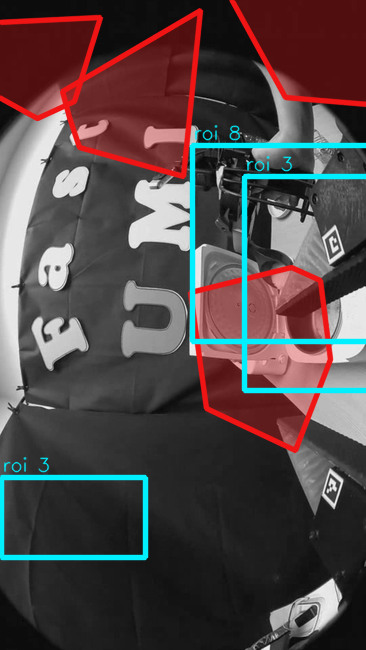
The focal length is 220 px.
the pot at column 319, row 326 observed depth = 435 millimetres
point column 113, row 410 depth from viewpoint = 863 millimetres
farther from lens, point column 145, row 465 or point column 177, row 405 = Point column 177, row 405
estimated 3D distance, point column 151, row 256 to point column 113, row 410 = 699 millimetres
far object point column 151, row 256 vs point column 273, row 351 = Point column 151, row 256
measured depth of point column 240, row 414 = 895 millimetres
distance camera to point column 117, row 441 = 711 millimetres
